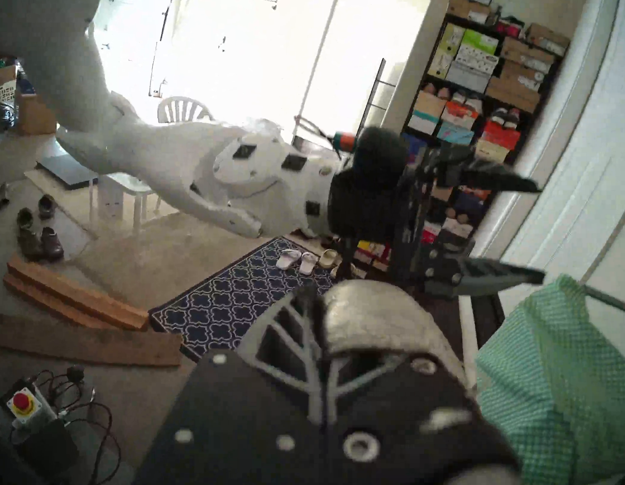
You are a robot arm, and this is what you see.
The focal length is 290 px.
The direct distance between the surface at (584, 305) and the surface at (512, 415) works out to 7 in.
Seen from the camera, the surface at (512, 16) lies at a depth of 54 in.
Measured from the camera, the surface at (179, 143) is 12 in away.
Relative to the surface at (144, 377), the surface at (245, 7) is further back by 118 in.
